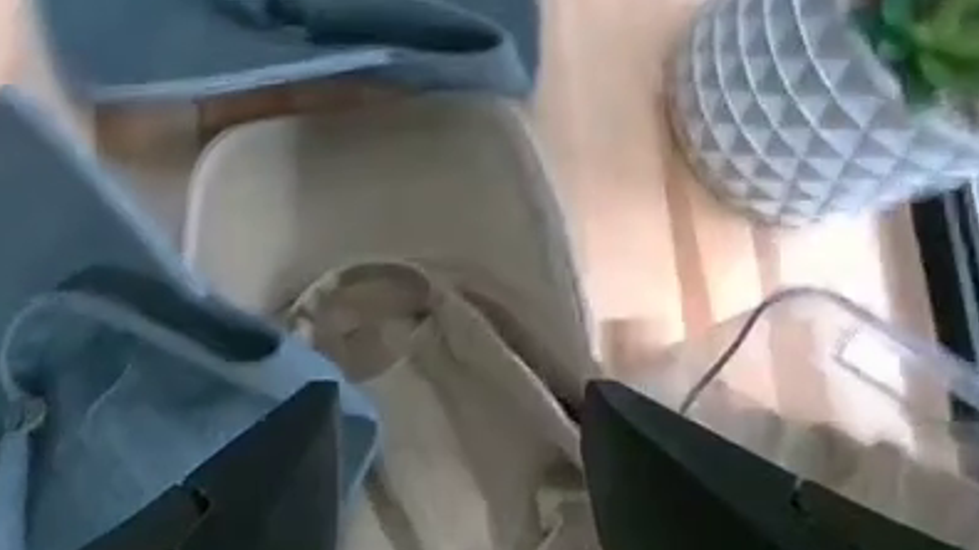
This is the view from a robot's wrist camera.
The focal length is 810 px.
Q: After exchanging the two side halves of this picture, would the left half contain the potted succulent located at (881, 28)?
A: yes
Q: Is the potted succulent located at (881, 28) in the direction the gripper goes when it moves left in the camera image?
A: no
